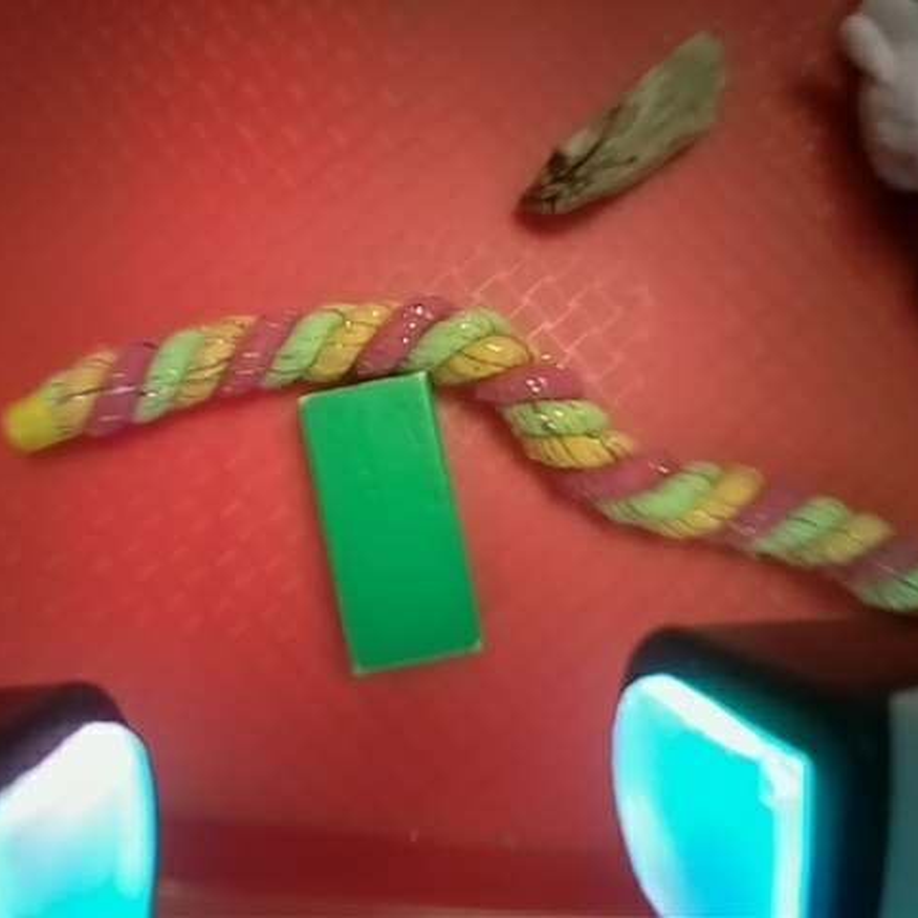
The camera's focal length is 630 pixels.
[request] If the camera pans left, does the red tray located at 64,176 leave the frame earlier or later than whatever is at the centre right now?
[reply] later
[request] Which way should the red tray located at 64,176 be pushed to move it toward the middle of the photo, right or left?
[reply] right
